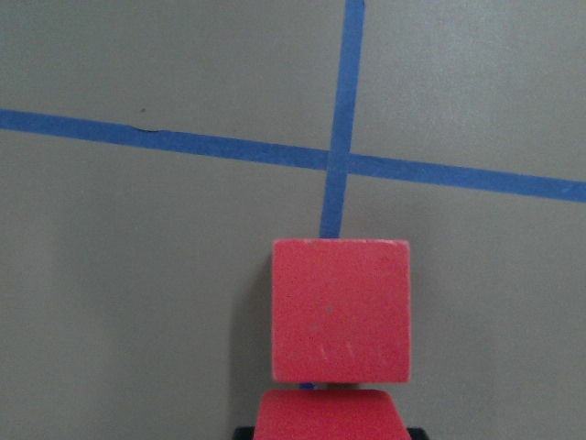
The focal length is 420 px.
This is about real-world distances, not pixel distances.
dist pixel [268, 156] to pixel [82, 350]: 12.8 cm
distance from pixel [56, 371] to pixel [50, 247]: 5.9 cm
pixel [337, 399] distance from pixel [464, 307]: 7.9 cm
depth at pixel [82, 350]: 20.1 cm
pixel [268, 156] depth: 20.5 cm
